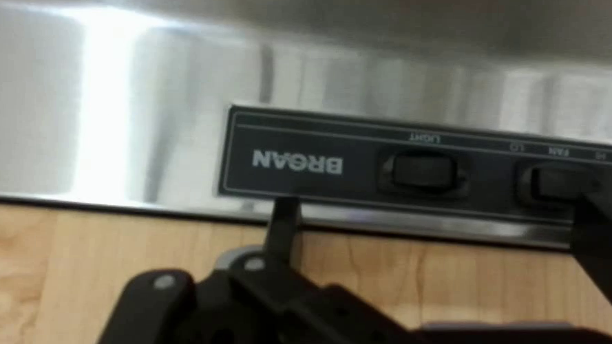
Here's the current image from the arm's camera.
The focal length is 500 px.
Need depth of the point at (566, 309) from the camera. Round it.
0.16m
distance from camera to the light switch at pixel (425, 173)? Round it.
0.16m
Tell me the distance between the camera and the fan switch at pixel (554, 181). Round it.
0.16m
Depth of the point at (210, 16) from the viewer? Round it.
0.17m
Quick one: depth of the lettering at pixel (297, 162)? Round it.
0.17m
